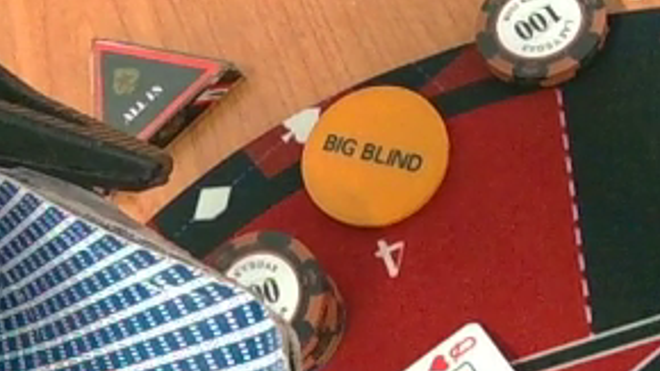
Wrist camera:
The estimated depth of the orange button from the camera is 28.9 cm.
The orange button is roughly 4.8 cm across.
